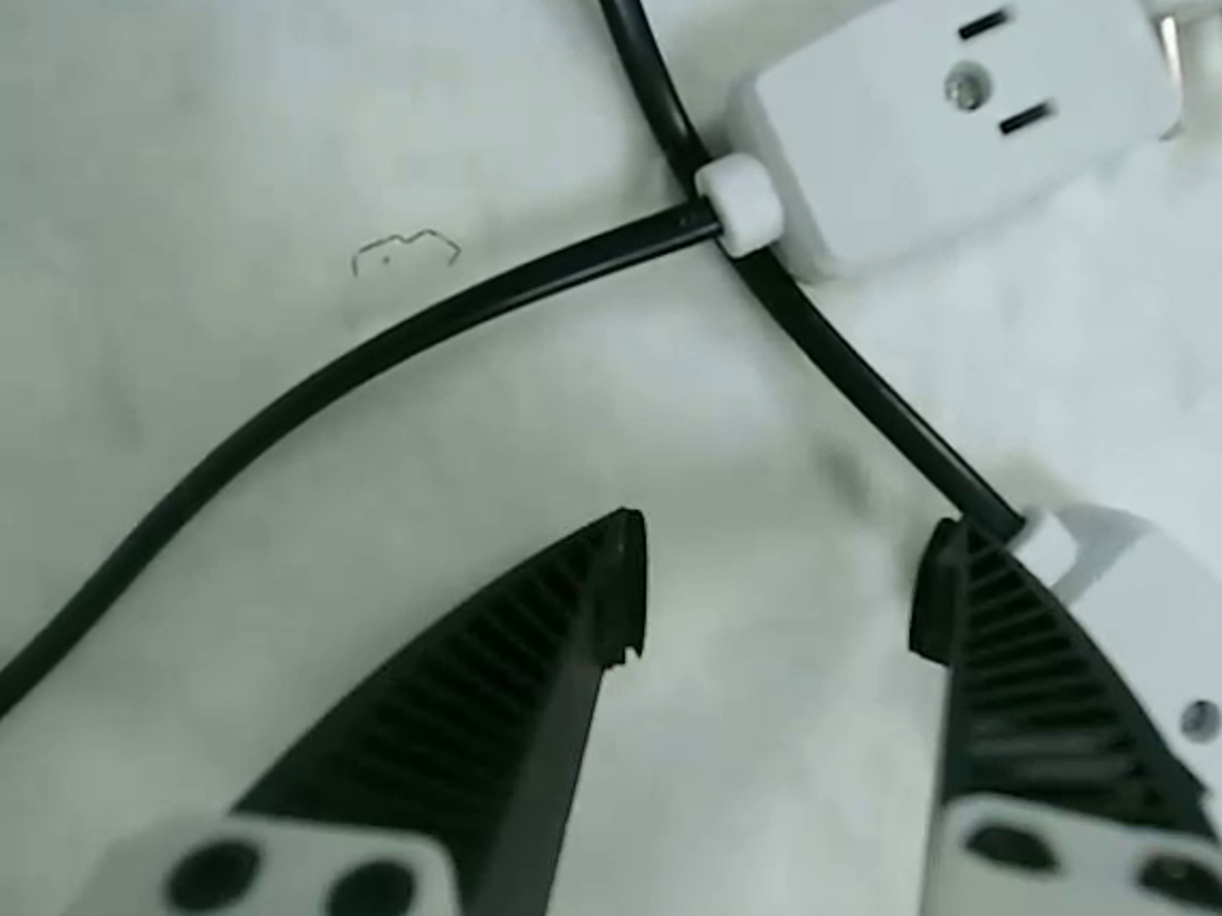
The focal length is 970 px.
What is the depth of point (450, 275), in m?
0.132
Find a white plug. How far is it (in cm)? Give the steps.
Position in the image: (1006, 75)
Edges: (780, 190), (1144, 8)
Apparent span = √((1144 - 780)² + (190 - 8)²) = 407 px
True span ≈ 5.0 cm
Depth = focal length · true span / apparent span = 970 · 5.0 / 407 = 11.9 cm
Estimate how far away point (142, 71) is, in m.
0.127
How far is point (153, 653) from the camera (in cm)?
13.2
